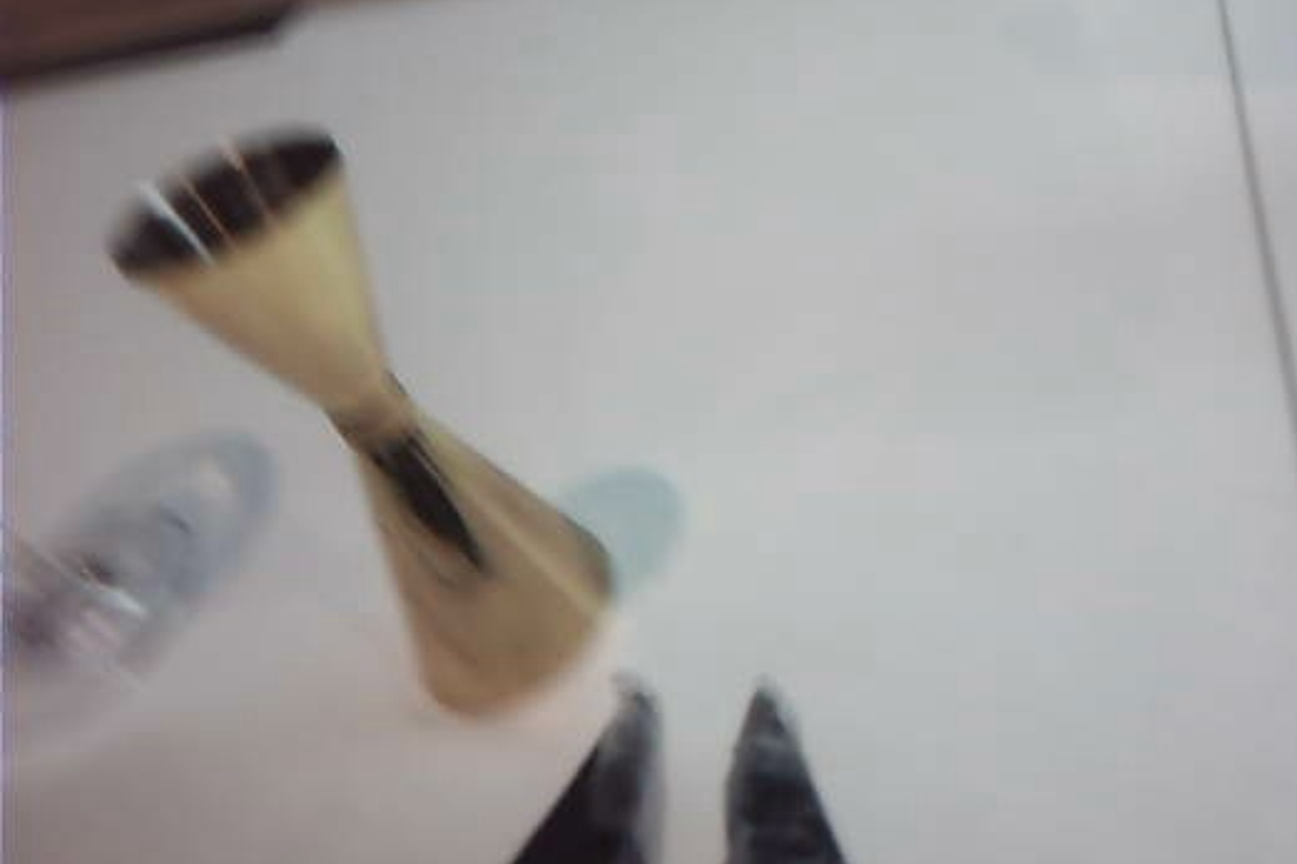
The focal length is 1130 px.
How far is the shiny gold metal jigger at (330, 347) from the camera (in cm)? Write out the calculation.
True size: about 13.7 cm
Endpoints: (194, 162), (563, 664)
Size in the image = sqrt((563 - 194)^2 + (664 - 162)^2) = 623 px
Distance from the camera = focal length * true size / size in the image = 1130 * 13.7 / 623 = 24.8 cm
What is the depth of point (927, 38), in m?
0.457
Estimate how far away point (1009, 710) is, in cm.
22.8
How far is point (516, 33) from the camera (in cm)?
59.1
